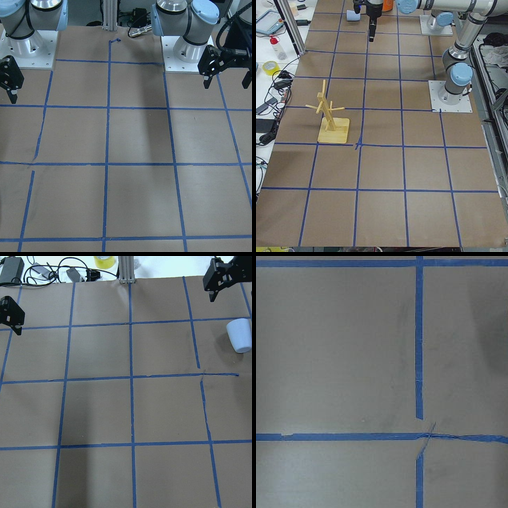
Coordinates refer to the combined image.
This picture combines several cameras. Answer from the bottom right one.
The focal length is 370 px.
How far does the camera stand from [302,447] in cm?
51.8

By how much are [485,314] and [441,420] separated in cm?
15.9

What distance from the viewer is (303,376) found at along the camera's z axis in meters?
0.52

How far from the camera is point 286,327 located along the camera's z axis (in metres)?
0.52

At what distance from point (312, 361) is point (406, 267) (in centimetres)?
18.4

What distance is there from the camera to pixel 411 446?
1.673ft

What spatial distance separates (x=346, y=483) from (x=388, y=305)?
0.25 meters

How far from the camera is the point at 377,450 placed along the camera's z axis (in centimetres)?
51.2

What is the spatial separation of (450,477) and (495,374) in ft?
0.51

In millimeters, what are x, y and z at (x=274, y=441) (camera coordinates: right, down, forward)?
(-148, 82, 520)

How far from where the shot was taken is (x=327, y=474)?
51.5cm

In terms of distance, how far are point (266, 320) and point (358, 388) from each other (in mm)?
158

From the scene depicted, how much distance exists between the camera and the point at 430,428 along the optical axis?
509mm

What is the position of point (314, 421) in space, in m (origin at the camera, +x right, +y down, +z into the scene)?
(-0.094, 0.054, 0.518)

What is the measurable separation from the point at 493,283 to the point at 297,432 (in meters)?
0.34

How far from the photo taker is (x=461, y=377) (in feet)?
1.67

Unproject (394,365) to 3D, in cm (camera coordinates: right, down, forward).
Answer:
(1.8, -2.3, 51.4)

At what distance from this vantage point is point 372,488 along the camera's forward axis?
20.14 inches
